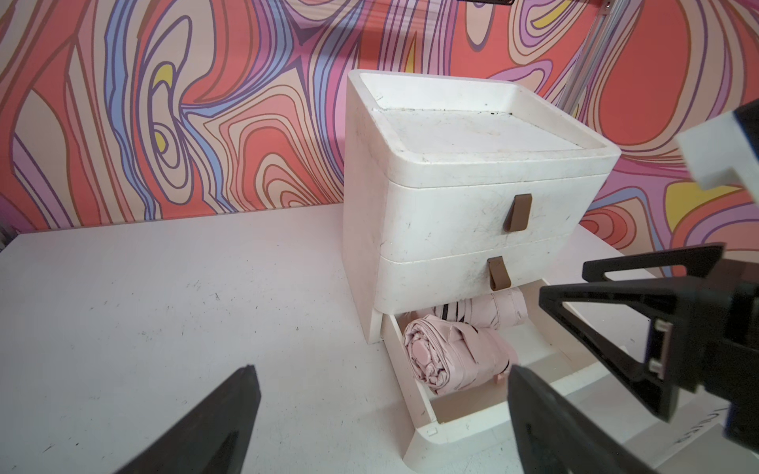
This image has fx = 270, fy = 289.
Is 7.7 cm more than the distance from the fingertips to the bottom drawer at [462, 422]? No.
Test item: indicate whether the brown handle at [499, 275] is located left or right of the gripper. Right.
Before grasping the fabric at [457, 354], does the gripper need to go left? No.
How far into the scene is the fabric at [457, 354], counting from the camera? Measure in cm. Round it. 28 cm.
